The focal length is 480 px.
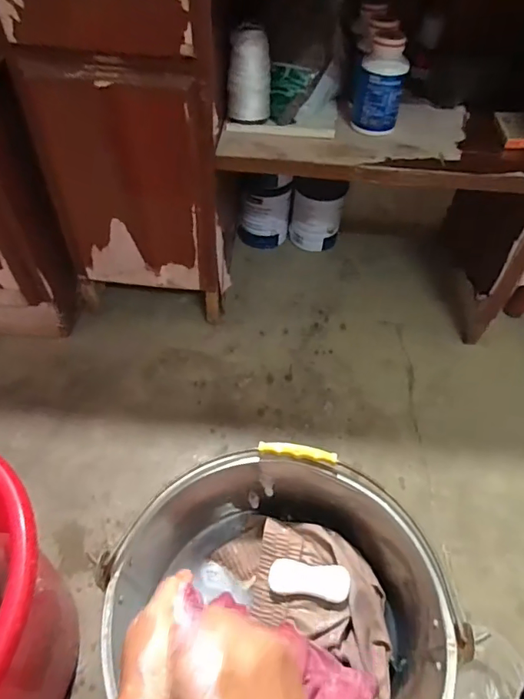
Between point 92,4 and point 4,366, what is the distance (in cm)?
69.2

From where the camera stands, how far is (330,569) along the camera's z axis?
544mm

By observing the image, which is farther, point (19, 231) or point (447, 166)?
point (19, 231)

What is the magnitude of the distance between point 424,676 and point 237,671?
32.9 centimetres

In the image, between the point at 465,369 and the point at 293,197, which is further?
the point at 293,197

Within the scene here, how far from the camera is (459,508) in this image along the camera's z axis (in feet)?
2.69

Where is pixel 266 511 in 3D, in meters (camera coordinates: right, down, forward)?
(0.006, 0.211, 0.624)

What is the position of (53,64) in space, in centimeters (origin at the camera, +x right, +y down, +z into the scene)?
(-29.7, -40.5, 68.0)

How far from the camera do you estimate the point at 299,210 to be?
1.16m

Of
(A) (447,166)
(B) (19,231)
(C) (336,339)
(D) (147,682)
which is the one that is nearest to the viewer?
(D) (147,682)

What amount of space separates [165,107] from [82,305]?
0.53 m

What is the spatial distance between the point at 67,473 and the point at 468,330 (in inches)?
32.91

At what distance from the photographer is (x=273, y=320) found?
107.6cm

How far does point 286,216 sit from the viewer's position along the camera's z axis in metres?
1.18

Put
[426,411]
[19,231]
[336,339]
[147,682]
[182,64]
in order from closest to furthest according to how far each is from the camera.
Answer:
1. [147,682]
2. [182,64]
3. [19,231]
4. [426,411]
5. [336,339]

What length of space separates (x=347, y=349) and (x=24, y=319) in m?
0.68

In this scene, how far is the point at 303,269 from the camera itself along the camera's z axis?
115.9 centimetres

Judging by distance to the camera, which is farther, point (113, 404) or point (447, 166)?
point (113, 404)

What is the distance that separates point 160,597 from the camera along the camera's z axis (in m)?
0.36

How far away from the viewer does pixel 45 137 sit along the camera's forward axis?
2.490 feet

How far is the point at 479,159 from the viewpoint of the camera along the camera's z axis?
762mm

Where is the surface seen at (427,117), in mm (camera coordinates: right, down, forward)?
(293, -410, 846)

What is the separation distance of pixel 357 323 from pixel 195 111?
57.6 cm
